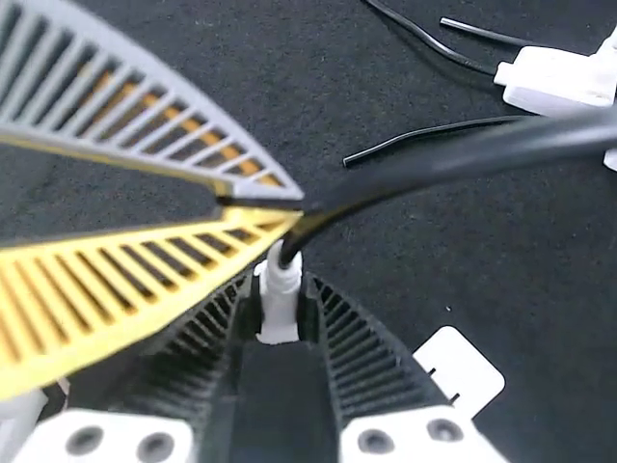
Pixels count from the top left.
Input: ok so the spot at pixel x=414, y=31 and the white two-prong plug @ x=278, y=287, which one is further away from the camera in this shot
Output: The spot at pixel x=414, y=31
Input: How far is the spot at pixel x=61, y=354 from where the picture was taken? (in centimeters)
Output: Roughly 6.1 cm
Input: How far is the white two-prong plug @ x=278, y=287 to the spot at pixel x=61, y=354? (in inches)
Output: Roughly 2.5 in
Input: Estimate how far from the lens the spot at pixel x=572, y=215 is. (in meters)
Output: Roughly 0.210 m
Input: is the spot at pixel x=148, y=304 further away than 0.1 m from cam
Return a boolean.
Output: False
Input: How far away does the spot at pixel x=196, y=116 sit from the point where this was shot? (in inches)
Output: Roughly 2.8 in
